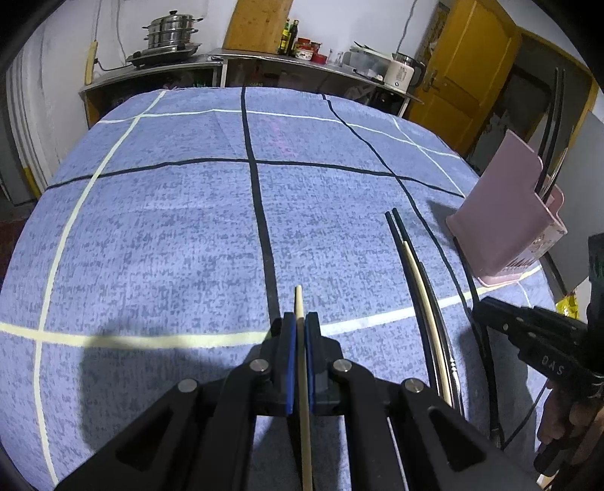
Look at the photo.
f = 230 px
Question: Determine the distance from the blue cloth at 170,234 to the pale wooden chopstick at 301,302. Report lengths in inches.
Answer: 3.8

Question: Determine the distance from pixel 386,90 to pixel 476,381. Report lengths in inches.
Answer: 63.9

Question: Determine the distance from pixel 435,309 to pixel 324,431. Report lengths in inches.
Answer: 4.7

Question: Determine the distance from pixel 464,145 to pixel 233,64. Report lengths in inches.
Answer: 72.8

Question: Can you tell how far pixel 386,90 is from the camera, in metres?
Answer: 1.137

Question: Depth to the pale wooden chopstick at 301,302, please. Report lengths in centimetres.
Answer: 13.1

